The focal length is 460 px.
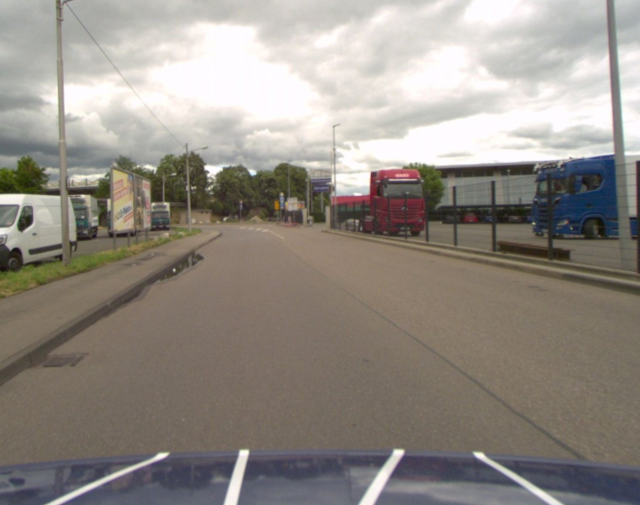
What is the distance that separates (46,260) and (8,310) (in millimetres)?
7329

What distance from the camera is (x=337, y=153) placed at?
40.6m

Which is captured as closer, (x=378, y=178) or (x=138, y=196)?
(x=138, y=196)

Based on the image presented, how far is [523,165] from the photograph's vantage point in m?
85.0

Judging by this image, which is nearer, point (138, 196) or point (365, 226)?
point (138, 196)

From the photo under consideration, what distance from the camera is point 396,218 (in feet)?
76.1

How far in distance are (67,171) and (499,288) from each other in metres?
11.4

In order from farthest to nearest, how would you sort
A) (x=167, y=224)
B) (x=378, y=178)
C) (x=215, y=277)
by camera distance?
(x=167, y=224) → (x=378, y=178) → (x=215, y=277)

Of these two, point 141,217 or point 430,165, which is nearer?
point 141,217

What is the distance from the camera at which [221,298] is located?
9481mm

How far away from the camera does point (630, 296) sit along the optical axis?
9.05 metres

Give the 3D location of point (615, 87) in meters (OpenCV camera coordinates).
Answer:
(5.95, -3.45, 10.40)

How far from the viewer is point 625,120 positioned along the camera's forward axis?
10385 mm

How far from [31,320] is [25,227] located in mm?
7245

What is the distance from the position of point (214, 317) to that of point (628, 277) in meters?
7.93

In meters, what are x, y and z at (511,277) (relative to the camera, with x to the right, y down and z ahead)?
(4.43, 0.55, 11.99)

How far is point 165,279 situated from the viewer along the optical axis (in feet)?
42.6

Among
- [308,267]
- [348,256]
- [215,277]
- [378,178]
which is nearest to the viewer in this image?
[215,277]

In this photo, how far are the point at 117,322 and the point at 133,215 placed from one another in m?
14.3

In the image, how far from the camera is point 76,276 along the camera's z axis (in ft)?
38.0

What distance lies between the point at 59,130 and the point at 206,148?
100ft

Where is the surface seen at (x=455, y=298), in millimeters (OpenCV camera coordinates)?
(2447, 850, 9278)

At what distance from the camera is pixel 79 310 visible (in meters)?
7.61
